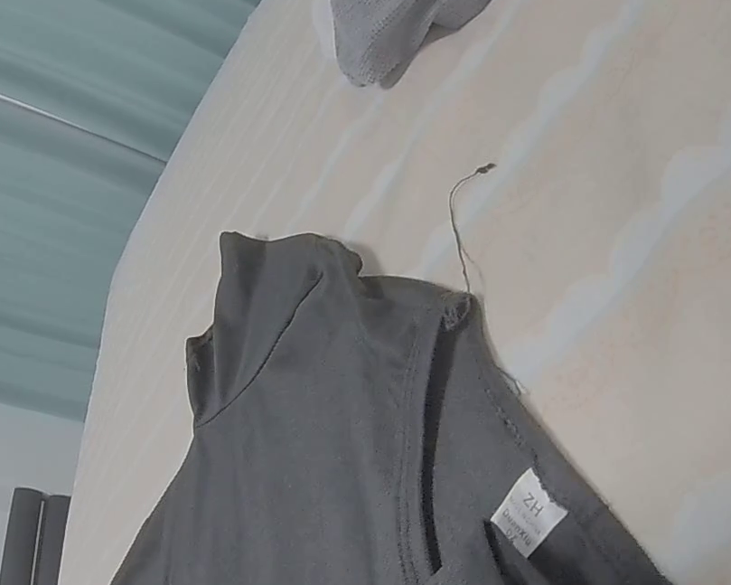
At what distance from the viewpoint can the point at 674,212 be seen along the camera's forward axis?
13.9 centimetres

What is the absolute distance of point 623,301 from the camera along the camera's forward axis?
0.14 m

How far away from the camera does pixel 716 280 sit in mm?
122

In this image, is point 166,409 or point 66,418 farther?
point 66,418

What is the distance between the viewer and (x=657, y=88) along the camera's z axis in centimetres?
16.0

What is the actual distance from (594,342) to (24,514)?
2.53 metres

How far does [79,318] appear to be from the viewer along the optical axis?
1808 mm

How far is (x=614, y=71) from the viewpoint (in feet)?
0.58

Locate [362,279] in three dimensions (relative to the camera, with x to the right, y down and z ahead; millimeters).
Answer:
(-1, -7, 245)

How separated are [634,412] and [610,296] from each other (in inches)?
1.55

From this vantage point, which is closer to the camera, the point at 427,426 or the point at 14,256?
the point at 427,426

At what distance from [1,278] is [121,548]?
1.66 metres

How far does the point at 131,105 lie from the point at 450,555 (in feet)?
5.06

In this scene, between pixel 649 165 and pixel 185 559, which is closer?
pixel 649 165

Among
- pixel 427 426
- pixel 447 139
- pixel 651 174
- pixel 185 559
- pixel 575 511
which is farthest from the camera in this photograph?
pixel 185 559

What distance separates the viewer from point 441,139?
25.2 centimetres

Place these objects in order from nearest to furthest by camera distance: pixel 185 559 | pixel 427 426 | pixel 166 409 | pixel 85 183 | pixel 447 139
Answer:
1. pixel 427 426
2. pixel 447 139
3. pixel 185 559
4. pixel 166 409
5. pixel 85 183

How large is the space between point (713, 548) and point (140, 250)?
1.19 m

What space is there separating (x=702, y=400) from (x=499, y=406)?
0.217ft

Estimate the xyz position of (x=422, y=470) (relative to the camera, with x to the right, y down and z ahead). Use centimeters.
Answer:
(2.3, 6.7, 16.9)

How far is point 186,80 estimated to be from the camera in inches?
51.77

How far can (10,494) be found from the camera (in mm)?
1757

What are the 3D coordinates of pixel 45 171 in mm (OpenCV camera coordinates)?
(-1046, -452, 1362)
